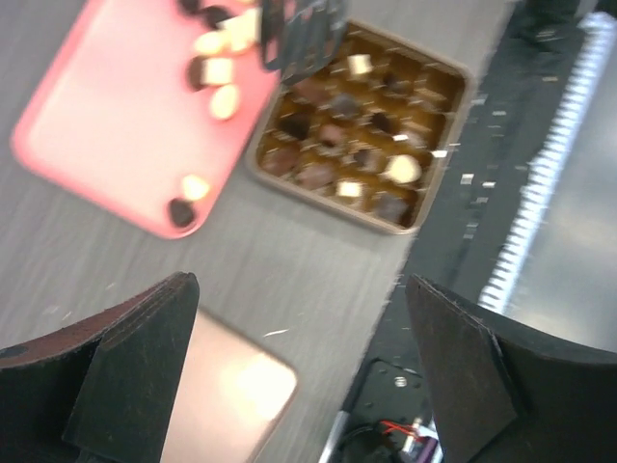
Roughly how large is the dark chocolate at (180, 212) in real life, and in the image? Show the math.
Real span ~ 3.2 cm
Edges: (176, 198), (185, 226)
Span in pixels = sqrt((185 - 176)**2 + (226 - 198)**2) = 29 px
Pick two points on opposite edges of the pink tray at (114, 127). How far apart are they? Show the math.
Real span ~ 23.0 cm
Edges: (95, 202), (193, 18)
Span in pixels = sqrt((193 - 95)**2 + (202 - 18)**2) = 208 px
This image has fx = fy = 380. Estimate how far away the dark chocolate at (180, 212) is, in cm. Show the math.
Distance from the camera = focal length * real span / span in pixels = 380 * 3.2 / 29 = 41.9 cm
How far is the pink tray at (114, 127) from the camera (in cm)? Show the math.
Distance from the camera = focal length * real span / span in pixels = 380 * 23.0 / 208 = 42.0 cm
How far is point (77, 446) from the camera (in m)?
0.072
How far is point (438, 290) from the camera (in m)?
0.117
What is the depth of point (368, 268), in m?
0.428
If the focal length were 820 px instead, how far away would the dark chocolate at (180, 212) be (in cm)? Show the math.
Distance from the camera = focal length * real span / span in pixels = 820 * 3.2 / 29 = 90.5 cm
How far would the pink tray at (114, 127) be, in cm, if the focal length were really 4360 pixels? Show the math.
Distance from the camera = focal length * real span / span in pixels = 4360 * 23.0 / 208 = 482.1 cm
